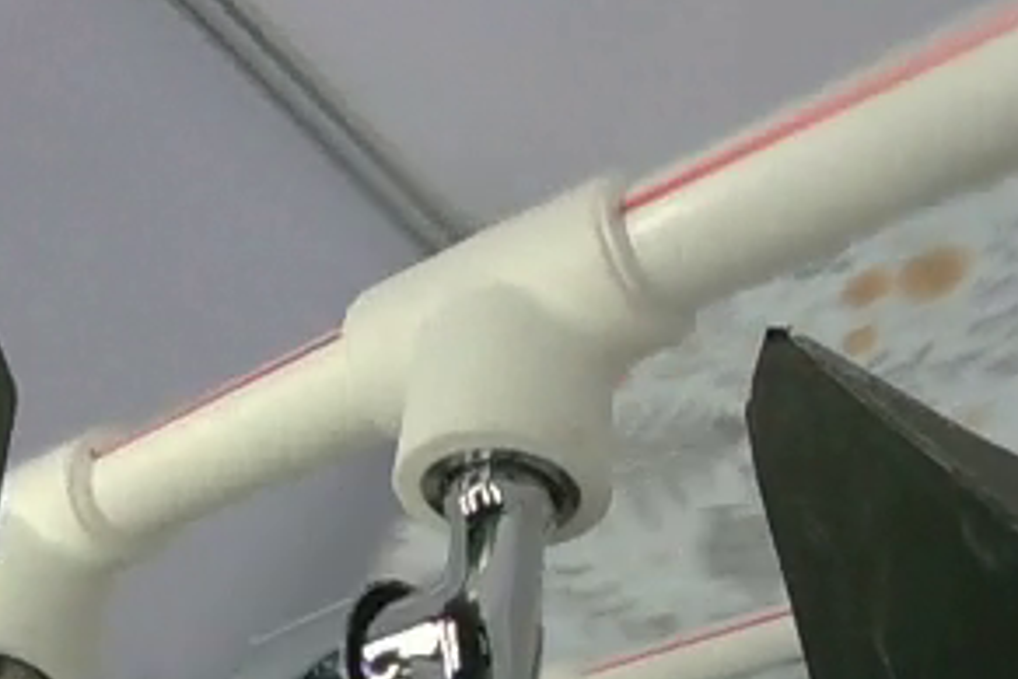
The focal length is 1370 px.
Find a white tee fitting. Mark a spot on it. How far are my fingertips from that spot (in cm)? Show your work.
Where the fingertips would meet: at (376, 373), depth ≈ 14.9 cm
White tee fitting: at (498, 344), depth ≈ 23.6 cm
Ahead = object depth - fingertip depth = 23.6 - 14.9 = 8.7 cm
Right of the fingertips ≈ 2.0 cm
Down from the fingertips ≈ 0.5 cm
Straight-line distance = √(ahead² + right² + down²) = √(8.7² + 2.0² + 0.5²) = 8.9 cm
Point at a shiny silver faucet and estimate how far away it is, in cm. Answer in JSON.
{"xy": [397, 670], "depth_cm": 21.7}
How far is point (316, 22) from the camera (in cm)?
93.2
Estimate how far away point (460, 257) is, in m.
0.257
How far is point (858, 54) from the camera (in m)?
0.741
